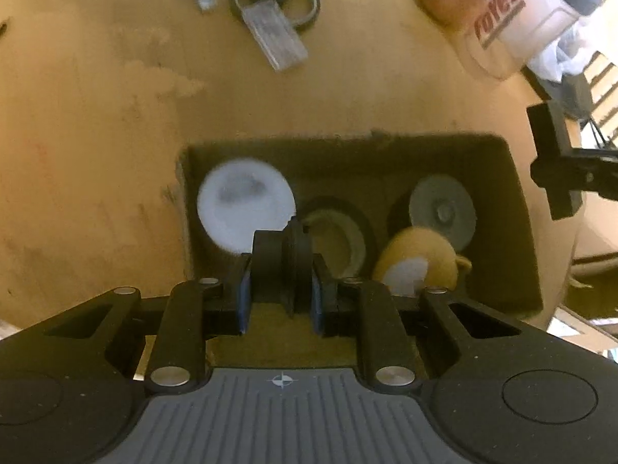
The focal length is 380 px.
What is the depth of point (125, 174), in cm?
26.5
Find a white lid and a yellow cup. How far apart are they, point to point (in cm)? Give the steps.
White lid: pixel (244, 206), depth ≈ 20.8 cm
Yellow cup: pixel (418, 260), depth ≈ 21.2 cm
Offset across the image ≈ 10.7 cm
Depth offset = 21.2 − 20.8 = 0.4 cm
Distance = √(offset across the image² + depth offset²) = √(10.7² + 0.4²) = 10.7 cm
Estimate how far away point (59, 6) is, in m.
0.305
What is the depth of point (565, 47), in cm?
35.9
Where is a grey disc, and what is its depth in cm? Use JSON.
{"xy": [441, 214], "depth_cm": 25.4}
